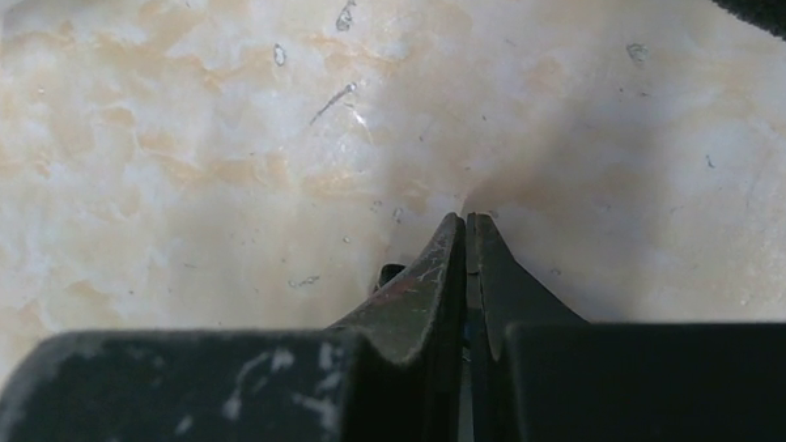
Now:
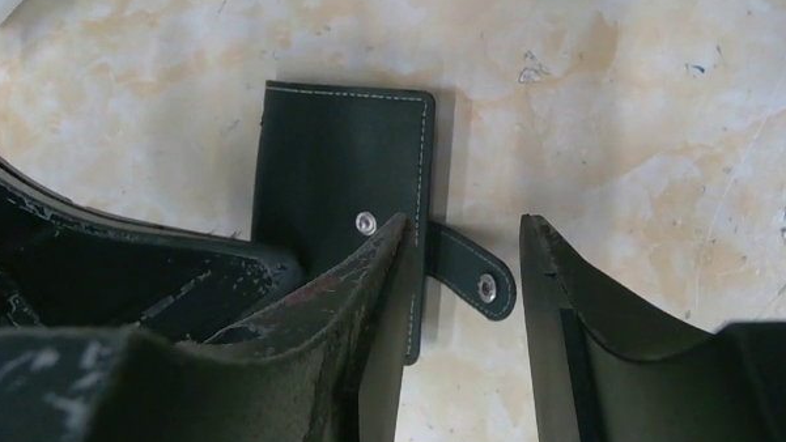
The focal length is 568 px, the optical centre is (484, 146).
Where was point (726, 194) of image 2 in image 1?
out of view
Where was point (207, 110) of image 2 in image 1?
[272, 242]
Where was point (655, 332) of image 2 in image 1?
on the gripper
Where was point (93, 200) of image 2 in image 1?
[84, 284]
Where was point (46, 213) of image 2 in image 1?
moved
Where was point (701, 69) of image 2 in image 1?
out of view
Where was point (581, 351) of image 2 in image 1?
on the gripper
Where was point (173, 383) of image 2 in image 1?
on the gripper
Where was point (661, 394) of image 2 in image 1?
on the gripper
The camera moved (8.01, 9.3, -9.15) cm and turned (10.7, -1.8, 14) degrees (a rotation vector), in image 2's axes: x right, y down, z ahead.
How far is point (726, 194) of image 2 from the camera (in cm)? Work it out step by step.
Same point in image 1: out of view, so can't triangulate
Estimated depth ≈ 19.0 cm
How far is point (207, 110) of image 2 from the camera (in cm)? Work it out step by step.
Same point in image 1: (272, 242)
Lens distortion: small
Corrected for the turn = (272, 242) rotated by (-10.7, 1.8, -14) degrees = (324, 403)
Shift in y = 403 − 110 = 293 px
Pixels from centre = 403 − 146 = 257 px
Depth = (focal length × move down − pixels from centre × move ahead) / shift = (568 × 9.3 − 257 × (-9.15)) / 293 = (5282.4 − (-2351.55)) / 293 = 7633.95 / 293 = 26.1 cm
